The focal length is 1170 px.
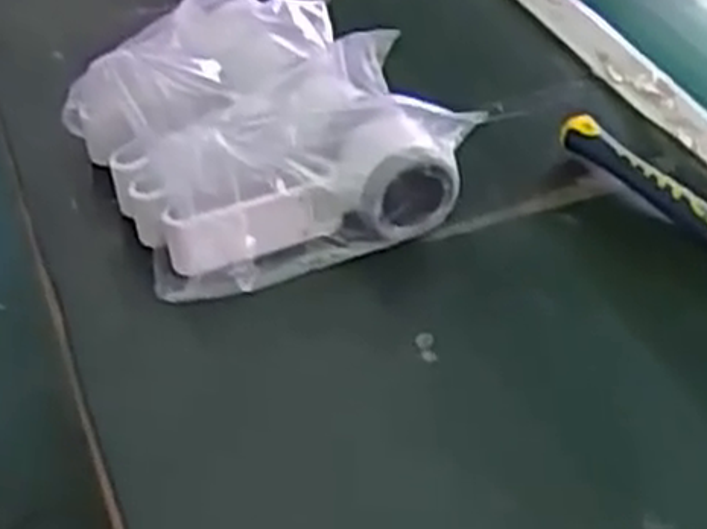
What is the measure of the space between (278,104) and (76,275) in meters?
0.154

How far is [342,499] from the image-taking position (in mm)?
630

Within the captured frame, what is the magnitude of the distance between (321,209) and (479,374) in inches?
5.40

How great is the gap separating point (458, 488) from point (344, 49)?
276 mm

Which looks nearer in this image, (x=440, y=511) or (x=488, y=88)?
(x=440, y=511)

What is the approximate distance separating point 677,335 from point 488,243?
126 millimetres

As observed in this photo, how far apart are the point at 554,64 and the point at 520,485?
0.350 m

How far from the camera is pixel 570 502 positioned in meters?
0.586

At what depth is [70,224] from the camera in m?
0.703

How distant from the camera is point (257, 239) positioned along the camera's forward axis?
2.233 feet

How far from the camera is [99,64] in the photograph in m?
0.661

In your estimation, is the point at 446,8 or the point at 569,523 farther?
the point at 446,8

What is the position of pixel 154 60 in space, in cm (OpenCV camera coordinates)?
(-11.7, -12.0, 68.6)

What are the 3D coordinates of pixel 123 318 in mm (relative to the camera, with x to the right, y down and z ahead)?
(-127, 30, 647)

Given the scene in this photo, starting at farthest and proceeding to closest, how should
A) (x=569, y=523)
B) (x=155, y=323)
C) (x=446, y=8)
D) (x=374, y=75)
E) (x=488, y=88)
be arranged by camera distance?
(x=446, y=8) > (x=488, y=88) > (x=374, y=75) > (x=155, y=323) > (x=569, y=523)

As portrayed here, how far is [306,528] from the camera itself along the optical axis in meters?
0.636

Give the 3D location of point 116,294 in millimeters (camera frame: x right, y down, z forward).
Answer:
(-133, 17, 657)

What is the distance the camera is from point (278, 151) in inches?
26.13

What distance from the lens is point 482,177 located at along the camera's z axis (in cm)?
72.1

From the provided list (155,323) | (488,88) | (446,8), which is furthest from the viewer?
(446,8)

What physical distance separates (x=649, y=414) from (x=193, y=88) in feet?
1.054

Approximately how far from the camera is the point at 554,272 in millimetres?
665

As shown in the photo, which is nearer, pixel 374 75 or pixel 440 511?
pixel 440 511
